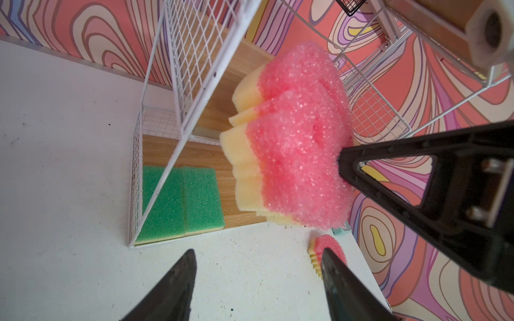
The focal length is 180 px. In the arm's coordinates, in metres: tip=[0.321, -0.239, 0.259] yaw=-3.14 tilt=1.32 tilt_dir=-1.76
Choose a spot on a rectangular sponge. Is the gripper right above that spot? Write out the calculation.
Rectangular sponge: at (186, 212)
Where the gripper would land: (146, 312)
Gap right in the picture: about 0.004 m
Gap up in the picture: about 0.120 m
Picture right, in the arm's axes = (cos(yaw), sin(yaw)) = (cos(-3.14), sin(-3.14)) = (-1.000, -0.002)
Picture up, in the arm's axes = (-sin(yaw), cos(yaw)) = (0.002, -1.000)
Move = gap right * picture right + gap up * picture up = 0.004 * (-1.000, -0.002) + 0.120 * (0.002, -1.000) = (-0.004, -0.120) m
Goal = tip + move = (0.321, -0.239) + (-0.004, -0.120) = (0.317, -0.359) m
Length of the move = sqrt((-0.004)^2 + (-0.120)^2) = 0.120 m
Lined up (within 0.02 m)? 0.120 >= 0.02, so no
